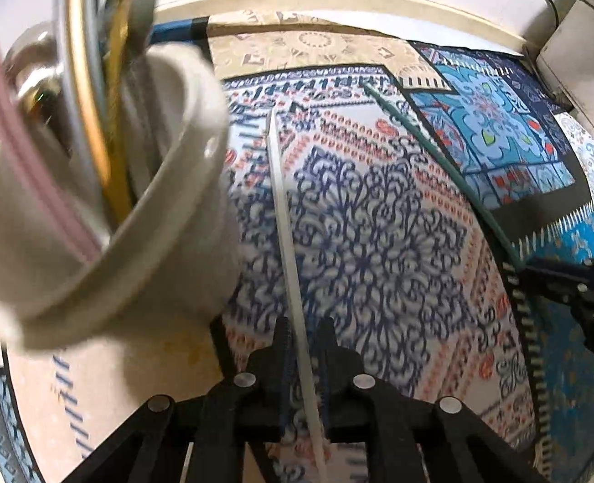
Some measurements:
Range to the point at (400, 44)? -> 0.228 meters.
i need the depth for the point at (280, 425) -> 0.063 meters.
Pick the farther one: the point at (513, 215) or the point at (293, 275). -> The point at (513, 215).
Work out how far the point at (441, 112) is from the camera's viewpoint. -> 0.191 meters.
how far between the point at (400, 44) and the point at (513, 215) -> 0.207 meters.
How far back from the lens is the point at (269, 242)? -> 0.142 meters.
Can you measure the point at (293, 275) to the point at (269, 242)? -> 0.021 meters.
